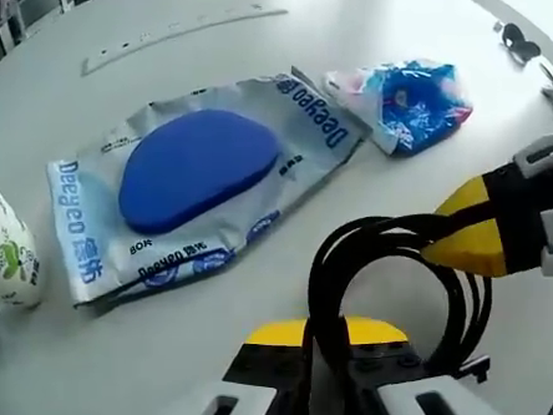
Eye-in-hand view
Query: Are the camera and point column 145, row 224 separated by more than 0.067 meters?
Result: Yep.
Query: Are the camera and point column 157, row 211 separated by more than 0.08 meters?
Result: Yep.
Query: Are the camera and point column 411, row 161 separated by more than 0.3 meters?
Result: Nope.
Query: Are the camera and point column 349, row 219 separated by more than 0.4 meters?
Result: Nope.
